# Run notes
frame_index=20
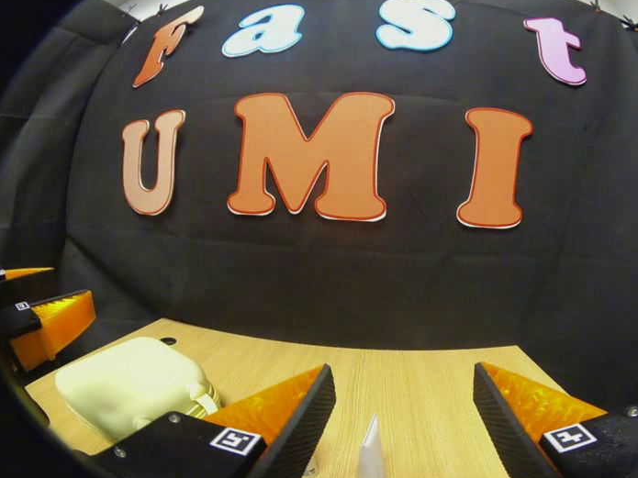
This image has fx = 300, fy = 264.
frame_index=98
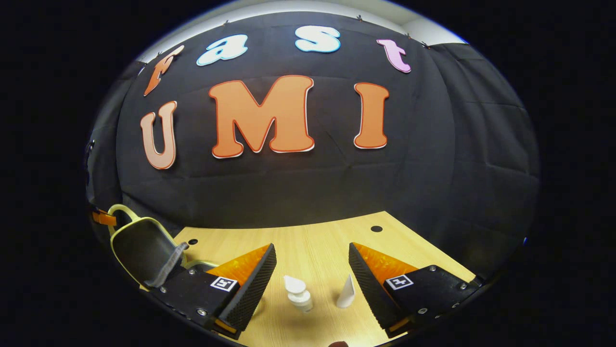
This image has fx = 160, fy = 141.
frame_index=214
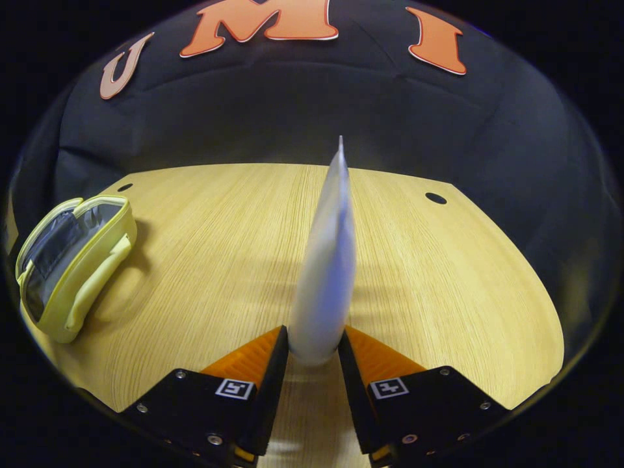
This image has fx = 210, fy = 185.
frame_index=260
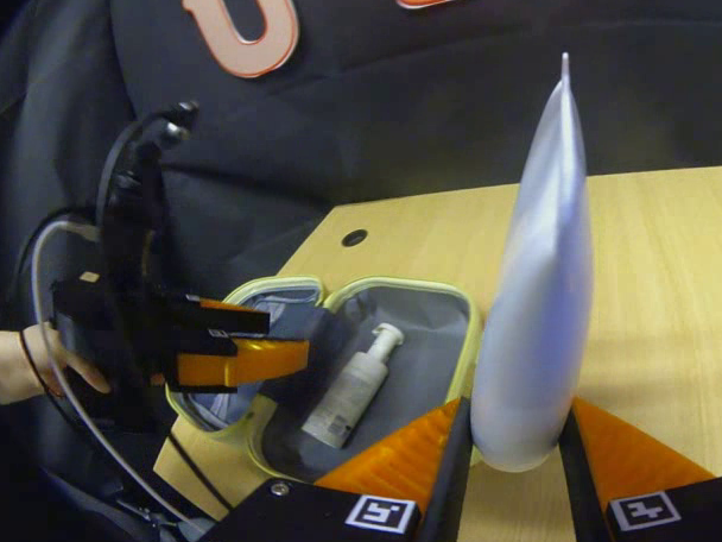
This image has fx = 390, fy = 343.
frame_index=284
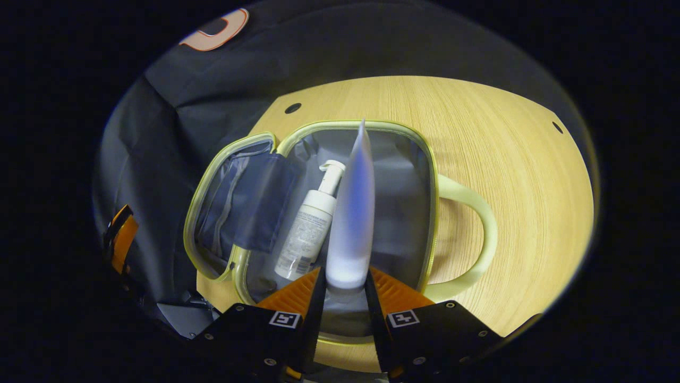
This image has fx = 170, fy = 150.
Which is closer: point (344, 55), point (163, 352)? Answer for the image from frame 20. point (163, 352)
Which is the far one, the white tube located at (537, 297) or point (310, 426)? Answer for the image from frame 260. point (310, 426)
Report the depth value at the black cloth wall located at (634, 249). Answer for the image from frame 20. 38.4 centimetres
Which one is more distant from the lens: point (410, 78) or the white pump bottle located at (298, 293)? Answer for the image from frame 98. point (410, 78)
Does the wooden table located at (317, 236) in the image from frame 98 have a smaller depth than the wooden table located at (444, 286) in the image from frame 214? nope
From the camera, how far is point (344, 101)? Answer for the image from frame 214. 36.9 centimetres
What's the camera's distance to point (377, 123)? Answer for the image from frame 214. 40.6 centimetres
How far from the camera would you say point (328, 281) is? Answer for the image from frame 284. 12.1 centimetres
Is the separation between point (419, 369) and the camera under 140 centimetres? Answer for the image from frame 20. yep
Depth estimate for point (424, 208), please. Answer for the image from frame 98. 64.2 centimetres
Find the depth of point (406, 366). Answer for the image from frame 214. 7.9 centimetres
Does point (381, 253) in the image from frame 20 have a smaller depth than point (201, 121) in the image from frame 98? nope
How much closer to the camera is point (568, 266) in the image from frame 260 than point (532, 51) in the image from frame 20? 35.4 centimetres
